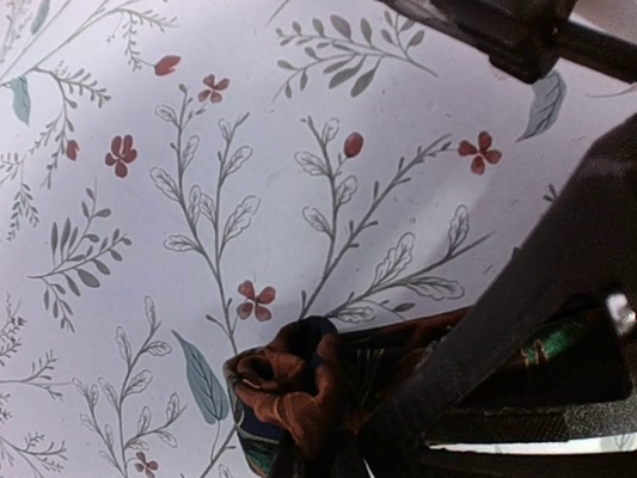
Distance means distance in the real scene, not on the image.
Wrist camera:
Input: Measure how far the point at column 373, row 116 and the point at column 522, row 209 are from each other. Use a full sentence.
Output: The point at column 522, row 209 lies at a distance from the point at column 373, row 116 of about 2.1 inches.
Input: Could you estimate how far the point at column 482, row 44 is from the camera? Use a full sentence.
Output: The photo places the point at column 482, row 44 at a depth of 3.0 inches.
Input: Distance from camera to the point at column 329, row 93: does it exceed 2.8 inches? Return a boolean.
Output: true
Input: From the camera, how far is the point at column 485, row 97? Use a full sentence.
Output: The z-distance from the camera to the point at column 485, row 97 is 4.4 inches.
